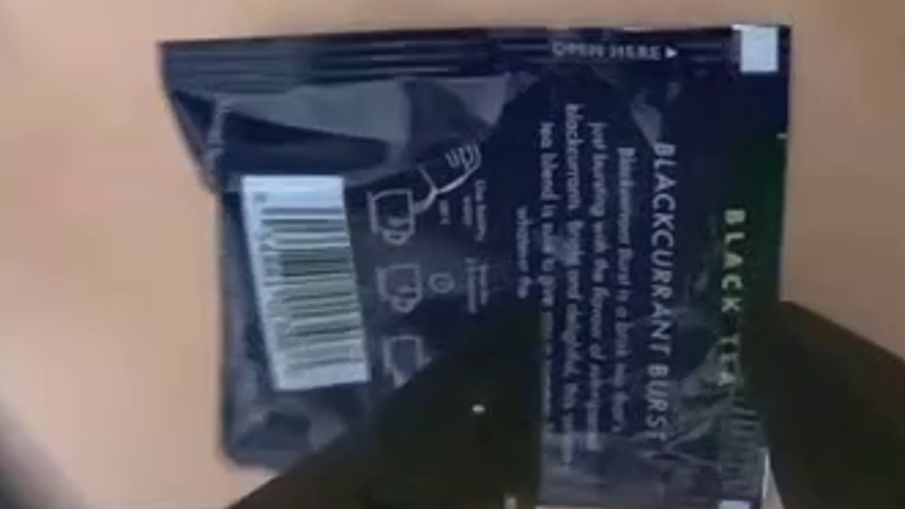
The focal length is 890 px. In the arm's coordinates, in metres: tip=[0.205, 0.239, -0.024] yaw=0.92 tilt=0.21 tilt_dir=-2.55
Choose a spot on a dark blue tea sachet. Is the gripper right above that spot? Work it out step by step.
Dark blue tea sachet: at (496, 280)
Spot straight below the gripper: (668, 336)
Offset right in the image ≈ -0.017 m
Offset up in the image ≈ 0.012 m
Image right, in the arm's axes = (cos(yaw), sin(yaw)) = (cos(0.92), sin(0.92)) = (0.606, 0.796)
Image up, in the arm's axes = (-sin(yaw), cos(yaw)) = (-0.796, 0.606)
Move = offset right * image right + offset up * image up = -0.017 * (0.606, 0.796) + 0.012 * (-0.796, 0.606) = (-0.020, -0.006) m
Goal = tip + move = (0.205, 0.239) + (-0.020, -0.006) = (0.185, 0.233) m
Distance to move = sqrt((-0.020)^2 + (-0.006)^2) = 0.021 m
Lined up (within 0.02 m)? 0.021 >= 0.02, so no
